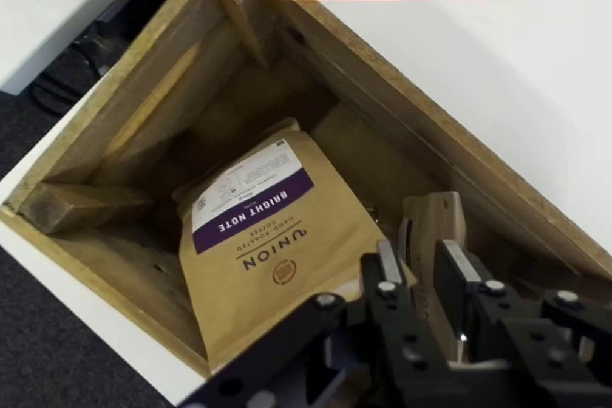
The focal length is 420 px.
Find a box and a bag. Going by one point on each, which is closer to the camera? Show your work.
Box: pixel (232, 64), depth ≈ 35.7 cm
Bag: pixel (280, 231), depth ≈ 28.3 cm
Compare the depths: 28.3 < 35.7
Closer to the camera: bag
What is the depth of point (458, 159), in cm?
28.0
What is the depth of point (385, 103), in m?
0.287
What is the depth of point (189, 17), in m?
0.252
